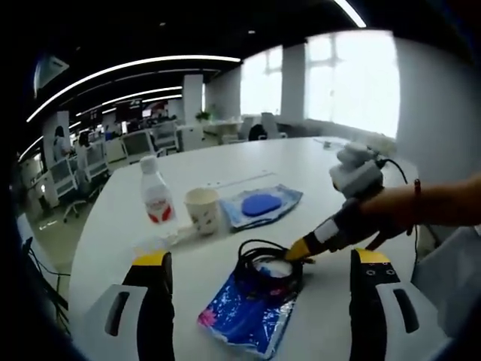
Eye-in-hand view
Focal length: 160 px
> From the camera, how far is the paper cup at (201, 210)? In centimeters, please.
Depth: 27.9 cm.
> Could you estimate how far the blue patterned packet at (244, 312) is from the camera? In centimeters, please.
I'd estimate 15.9 cm.
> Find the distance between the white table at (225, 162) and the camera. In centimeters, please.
That's 74.5 cm.
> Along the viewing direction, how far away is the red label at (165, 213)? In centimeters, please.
I'd estimate 24.4 cm.
